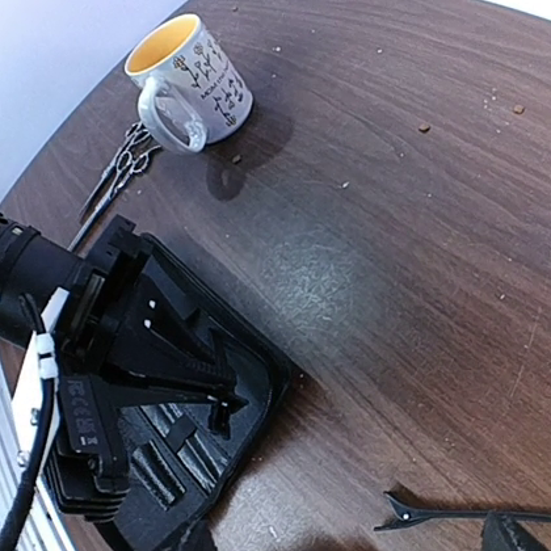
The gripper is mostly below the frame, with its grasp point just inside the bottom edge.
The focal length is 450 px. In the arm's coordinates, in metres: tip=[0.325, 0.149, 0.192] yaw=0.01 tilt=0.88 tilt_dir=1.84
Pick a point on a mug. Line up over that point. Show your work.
Mug: pixel (189, 80)
Going straight down, the gripper lands at: (434, 512)
Error right in the picture ≈ -0.172 m
Error up in the picture ≈ 0.352 m
Picture right, in the arm's axes = (cos(yaw), sin(yaw)) = (cos(0.01), sin(0.01)) = (1.000, 0.010)
Picture up, in the arm's axes = (-sin(yaw), cos(yaw)) = (-0.010, 1.000)
Move = error right × picture right + error up × picture up = -0.172 × (1.000, 0.010) + 0.352 × (-0.010, 1.000) = (-0.176, 0.350) m
Goal = tip + move = (0.325, 0.149) + (-0.176, 0.350) = (0.149, 0.499) m
Length of the move = √((-0.176)² + 0.350²) = 0.392 m
Already lined up (within 0.02 m)? 0.392 ≥ 0.02, so no
